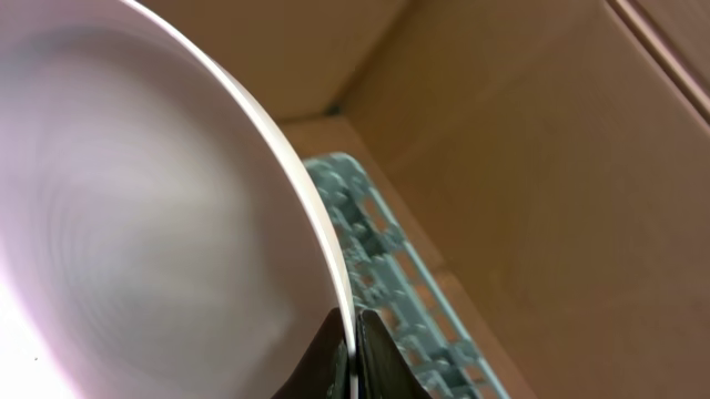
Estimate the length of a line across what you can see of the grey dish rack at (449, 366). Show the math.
Actual size ≈ 10.7 cm
Edge pixels: (364, 306), (426, 267)
Size in pixels = √((426 - 364)² + (306 - 267)²) = 73 px
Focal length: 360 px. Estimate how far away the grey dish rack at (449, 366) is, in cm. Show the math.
Depth = focal length × actual size / size in pixels = 360 × 10.7 / 73 = 52.8 cm
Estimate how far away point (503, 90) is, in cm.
55.6
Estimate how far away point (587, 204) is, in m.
0.51
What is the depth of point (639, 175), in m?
0.46
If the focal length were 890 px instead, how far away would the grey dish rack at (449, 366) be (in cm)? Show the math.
Depth = focal length × actual size / size in pixels = 890 × 10.7 / 73 = 130.5 cm
